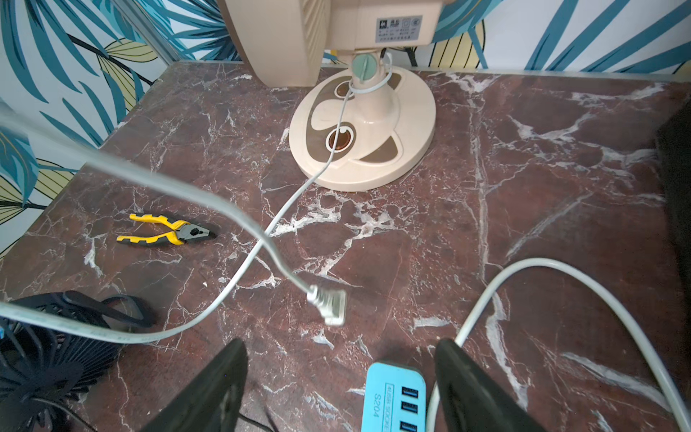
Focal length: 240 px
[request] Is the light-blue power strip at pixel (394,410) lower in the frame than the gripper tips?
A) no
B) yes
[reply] B) yes
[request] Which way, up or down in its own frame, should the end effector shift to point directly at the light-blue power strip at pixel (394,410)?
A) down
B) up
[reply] A) down
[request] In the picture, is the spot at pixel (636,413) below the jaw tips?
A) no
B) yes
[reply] B) yes
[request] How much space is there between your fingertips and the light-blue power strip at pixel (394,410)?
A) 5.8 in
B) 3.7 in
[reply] A) 5.8 in
